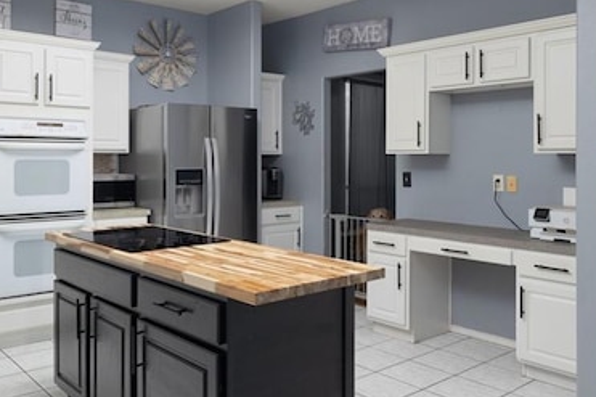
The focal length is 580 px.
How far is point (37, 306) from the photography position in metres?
4.14

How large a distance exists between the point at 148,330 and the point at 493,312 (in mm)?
2964

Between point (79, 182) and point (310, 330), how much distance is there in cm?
272

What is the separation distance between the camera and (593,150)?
3.00 meters

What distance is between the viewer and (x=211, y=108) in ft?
15.8

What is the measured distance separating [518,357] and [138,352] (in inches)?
95.9

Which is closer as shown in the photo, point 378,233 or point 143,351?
point 143,351

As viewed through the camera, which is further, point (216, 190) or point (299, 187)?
point (299, 187)

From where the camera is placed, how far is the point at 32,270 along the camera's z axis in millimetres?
4091

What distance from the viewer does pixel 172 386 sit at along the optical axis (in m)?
2.20

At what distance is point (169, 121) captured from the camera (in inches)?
182

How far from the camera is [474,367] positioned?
3948mm

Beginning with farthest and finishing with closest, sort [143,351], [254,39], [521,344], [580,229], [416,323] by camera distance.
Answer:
[254,39], [416,323], [521,344], [580,229], [143,351]

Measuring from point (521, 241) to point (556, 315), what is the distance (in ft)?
1.52

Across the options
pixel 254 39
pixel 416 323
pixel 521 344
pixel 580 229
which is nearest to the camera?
pixel 580 229

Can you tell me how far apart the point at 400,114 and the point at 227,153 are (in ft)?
4.92

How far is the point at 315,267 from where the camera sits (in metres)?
2.30

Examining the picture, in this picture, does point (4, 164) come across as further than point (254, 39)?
No

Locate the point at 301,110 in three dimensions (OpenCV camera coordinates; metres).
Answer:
(0.02, -0.89, 5.76)

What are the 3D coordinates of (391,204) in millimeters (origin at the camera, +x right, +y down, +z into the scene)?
(1006, 61, 6413)

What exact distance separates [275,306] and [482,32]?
2.73m

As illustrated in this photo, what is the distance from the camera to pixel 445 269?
182 inches

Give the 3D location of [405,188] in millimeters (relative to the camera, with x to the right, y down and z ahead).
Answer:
(901, -89, 4962)
